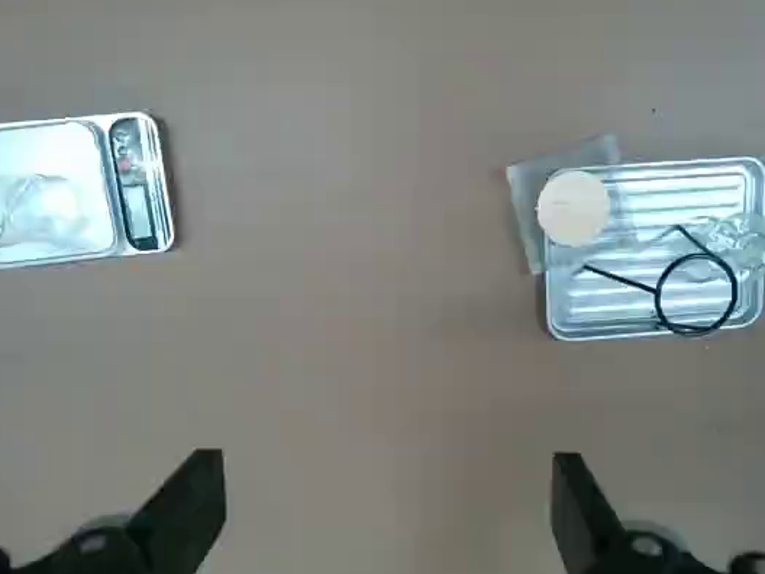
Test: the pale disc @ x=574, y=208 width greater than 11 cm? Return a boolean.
False

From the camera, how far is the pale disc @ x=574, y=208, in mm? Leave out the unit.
625

